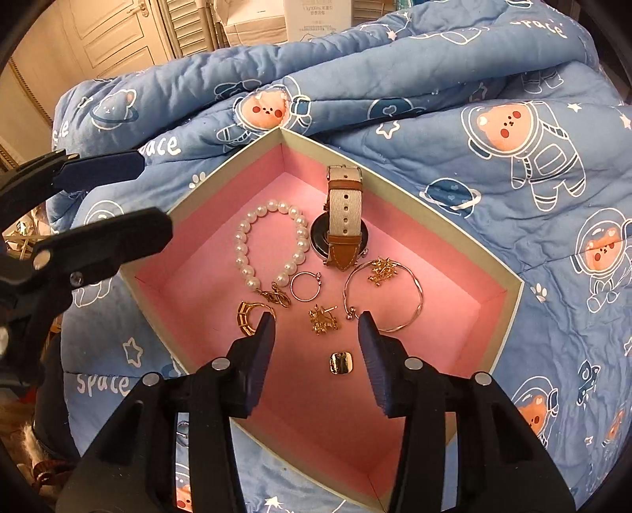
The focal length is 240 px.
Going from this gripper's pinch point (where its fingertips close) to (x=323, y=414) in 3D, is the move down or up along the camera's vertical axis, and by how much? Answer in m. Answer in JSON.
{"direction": "down", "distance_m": 0.060}

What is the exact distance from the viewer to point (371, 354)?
0.090m

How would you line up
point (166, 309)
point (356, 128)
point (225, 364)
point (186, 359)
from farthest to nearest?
point (356, 128) → point (166, 309) → point (186, 359) → point (225, 364)

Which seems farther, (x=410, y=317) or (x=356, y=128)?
(x=356, y=128)

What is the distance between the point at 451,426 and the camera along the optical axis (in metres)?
0.080

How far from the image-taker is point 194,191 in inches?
5.31

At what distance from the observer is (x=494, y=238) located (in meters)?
0.166

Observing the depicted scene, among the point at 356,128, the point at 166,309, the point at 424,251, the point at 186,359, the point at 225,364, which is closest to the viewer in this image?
the point at 225,364

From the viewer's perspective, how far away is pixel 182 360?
9.4 cm

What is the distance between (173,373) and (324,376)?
0.103 meters

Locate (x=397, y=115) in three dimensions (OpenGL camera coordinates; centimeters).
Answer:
(6.9, 11.8, -17.3)

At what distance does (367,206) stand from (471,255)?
77 millimetres

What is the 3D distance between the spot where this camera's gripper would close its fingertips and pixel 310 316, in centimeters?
2.0

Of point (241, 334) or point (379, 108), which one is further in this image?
point (379, 108)

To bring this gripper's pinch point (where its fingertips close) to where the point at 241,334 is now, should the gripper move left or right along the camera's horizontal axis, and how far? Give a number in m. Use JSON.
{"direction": "left", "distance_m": 0.048}

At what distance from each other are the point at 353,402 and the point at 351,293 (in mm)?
70

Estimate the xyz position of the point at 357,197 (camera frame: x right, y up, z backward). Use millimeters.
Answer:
(21, 28, -119)

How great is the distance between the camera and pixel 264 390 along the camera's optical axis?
129 mm

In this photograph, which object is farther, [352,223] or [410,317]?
[410,317]

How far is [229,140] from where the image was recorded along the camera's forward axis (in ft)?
0.611

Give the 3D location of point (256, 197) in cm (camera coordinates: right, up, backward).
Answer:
(-4.7, 4.6, -18.8)

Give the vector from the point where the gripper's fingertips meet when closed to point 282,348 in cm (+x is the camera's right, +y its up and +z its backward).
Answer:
(-2.2, -2.1, -1.2)

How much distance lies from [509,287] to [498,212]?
0.079 metres

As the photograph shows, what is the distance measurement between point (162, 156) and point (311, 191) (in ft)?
0.473

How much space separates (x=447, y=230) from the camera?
0.417 feet

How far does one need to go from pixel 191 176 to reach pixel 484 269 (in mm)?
238

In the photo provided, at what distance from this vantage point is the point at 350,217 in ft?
0.394
